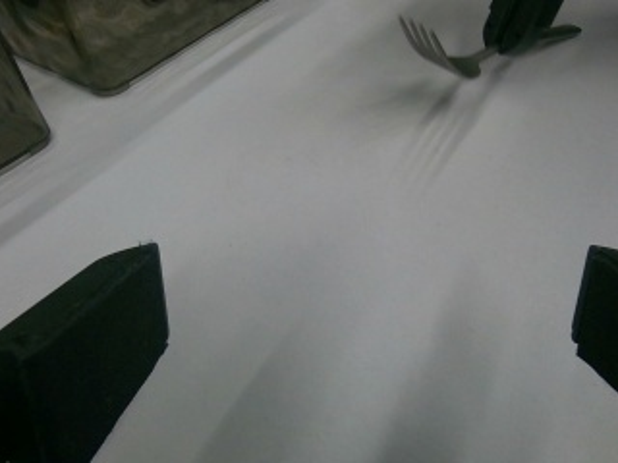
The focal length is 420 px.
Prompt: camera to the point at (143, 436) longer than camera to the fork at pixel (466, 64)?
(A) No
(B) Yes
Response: A

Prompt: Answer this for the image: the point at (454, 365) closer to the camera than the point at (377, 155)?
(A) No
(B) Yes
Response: B

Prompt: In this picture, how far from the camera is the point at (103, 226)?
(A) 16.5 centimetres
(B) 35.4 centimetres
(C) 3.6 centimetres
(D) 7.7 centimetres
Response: A

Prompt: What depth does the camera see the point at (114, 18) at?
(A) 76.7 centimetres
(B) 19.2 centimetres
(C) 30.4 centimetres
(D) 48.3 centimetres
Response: B

